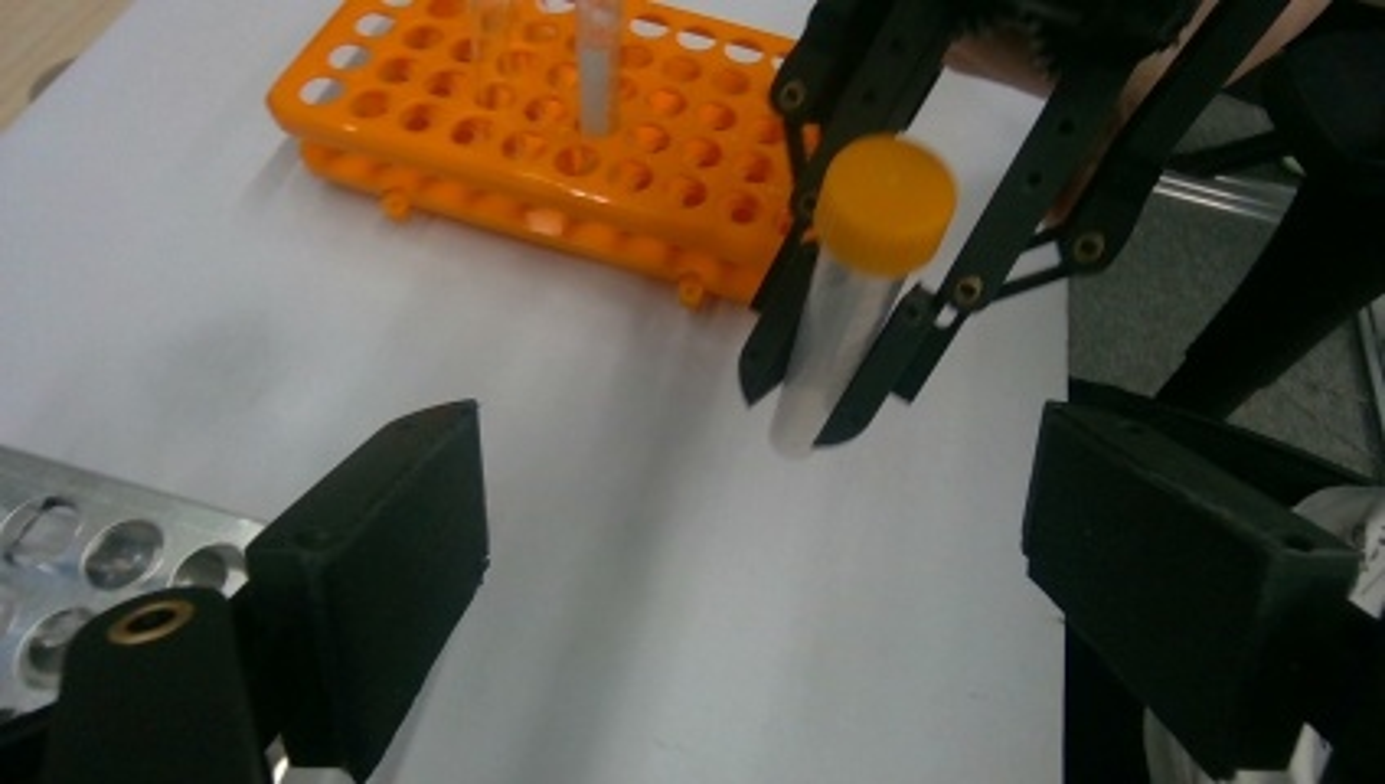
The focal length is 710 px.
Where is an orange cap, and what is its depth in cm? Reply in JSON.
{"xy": [886, 200], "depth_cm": 10.7}
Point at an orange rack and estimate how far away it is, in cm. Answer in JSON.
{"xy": [429, 115], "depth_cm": 29.3}
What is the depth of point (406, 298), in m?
0.30
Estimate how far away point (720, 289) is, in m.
0.29
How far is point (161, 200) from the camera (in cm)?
31.8
